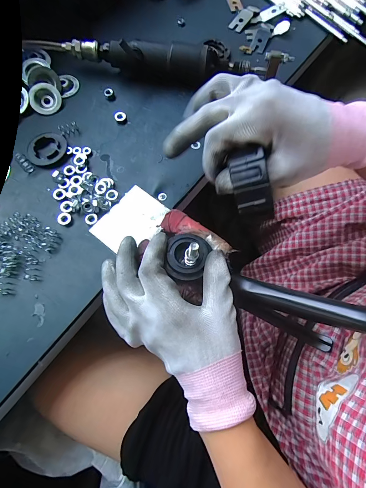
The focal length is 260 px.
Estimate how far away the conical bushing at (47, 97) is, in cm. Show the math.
Opposite edges: (29, 99), (61, 99)
Real size: about 4.2 cm
Size in the image = 61 - 29 = 32 px
Depth = focal length * real size / size in the image = 260 * 4.2 / 32 = 34.1 cm
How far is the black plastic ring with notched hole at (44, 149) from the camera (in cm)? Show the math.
Opposite edges: (26, 149), (66, 149)
Real size: about 4.8 cm
Size in the image = 66 - 26 = 40 px
Depth = focal length * real size / size in the image = 260 * 4.8 / 40 = 31.2 cm
